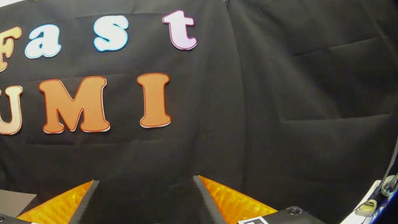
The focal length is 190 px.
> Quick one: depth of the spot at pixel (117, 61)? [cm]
Around 89.1 cm.
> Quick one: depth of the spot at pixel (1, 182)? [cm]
Around 67.4 cm.
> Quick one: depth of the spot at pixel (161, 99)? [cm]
Around 96.6 cm.
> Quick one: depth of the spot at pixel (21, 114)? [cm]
Around 70.4 cm.
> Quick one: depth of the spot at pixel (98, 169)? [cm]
Around 86.2 cm.
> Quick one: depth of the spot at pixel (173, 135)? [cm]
Around 98.9 cm.
